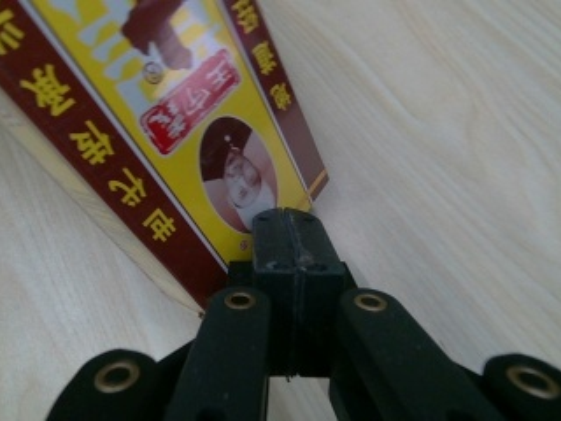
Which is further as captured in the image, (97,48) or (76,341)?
(76,341)

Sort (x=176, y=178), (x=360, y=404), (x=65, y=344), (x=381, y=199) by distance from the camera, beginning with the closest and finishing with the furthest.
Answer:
1. (x=360, y=404)
2. (x=176, y=178)
3. (x=65, y=344)
4. (x=381, y=199)

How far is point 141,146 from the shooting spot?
7.9 centimetres

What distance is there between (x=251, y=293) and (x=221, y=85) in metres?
0.052

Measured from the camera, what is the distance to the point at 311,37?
17.0 cm

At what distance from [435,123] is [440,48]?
0.041 m

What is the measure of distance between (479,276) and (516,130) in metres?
0.062

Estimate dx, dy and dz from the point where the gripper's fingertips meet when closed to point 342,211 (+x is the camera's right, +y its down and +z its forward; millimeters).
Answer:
(23, -6, 23)

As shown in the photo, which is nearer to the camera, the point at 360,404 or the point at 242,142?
the point at 360,404

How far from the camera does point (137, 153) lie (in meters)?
0.078

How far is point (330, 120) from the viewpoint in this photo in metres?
0.152

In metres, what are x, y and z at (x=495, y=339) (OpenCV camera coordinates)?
(0.064, 0.039, 0.120)

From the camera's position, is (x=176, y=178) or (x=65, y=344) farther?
(x=65, y=344)

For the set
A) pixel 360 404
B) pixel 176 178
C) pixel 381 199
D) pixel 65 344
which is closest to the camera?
pixel 360 404

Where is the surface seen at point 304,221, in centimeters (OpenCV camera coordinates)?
(0.5, 0.3, 9.0)

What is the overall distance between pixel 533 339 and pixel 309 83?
0.118 metres

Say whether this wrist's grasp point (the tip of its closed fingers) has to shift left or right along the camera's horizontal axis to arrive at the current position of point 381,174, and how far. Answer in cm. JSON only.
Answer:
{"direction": "right", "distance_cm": 3.8}

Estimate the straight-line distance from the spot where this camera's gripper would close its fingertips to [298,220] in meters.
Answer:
0.024

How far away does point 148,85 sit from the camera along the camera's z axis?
3.04 inches

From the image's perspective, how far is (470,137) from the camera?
0.492 ft

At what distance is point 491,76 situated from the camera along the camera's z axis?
0.163m

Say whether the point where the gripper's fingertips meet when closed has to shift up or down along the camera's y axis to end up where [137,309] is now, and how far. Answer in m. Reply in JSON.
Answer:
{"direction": "down", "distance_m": 0.026}

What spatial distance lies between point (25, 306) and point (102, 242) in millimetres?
32

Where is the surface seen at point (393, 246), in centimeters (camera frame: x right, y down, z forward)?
(3.7, 1.2, 13.1)

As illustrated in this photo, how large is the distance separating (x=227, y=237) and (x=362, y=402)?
1.63 inches

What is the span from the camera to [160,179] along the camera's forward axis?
83mm

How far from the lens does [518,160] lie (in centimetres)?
14.7
